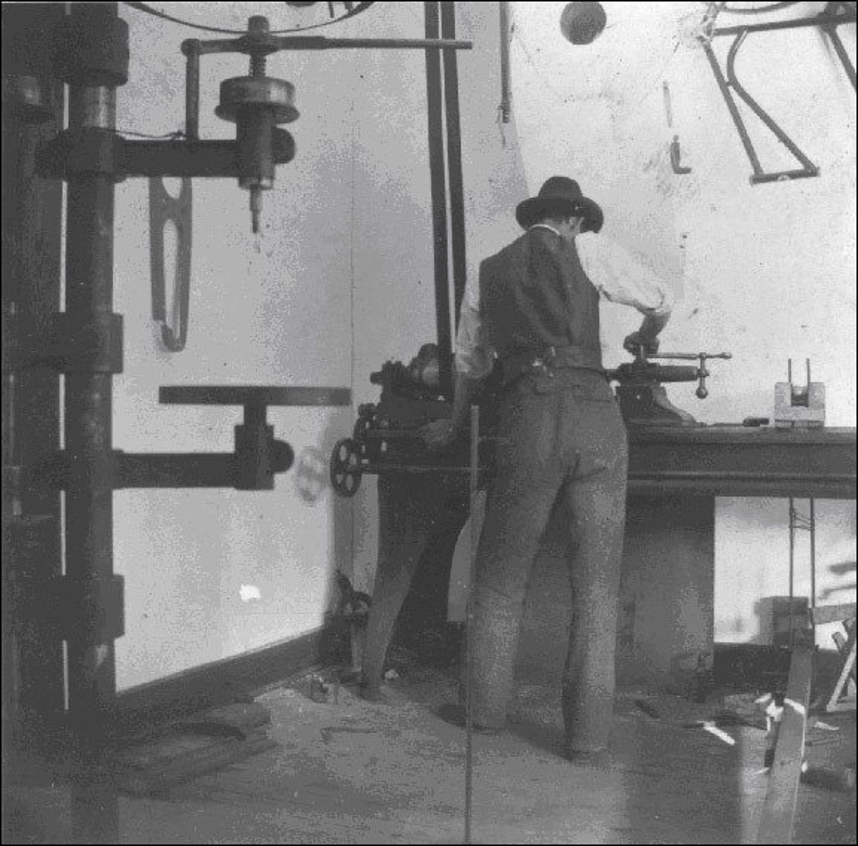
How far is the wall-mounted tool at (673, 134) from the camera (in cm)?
493.0
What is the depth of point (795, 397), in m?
3.959
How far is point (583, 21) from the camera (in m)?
5.020
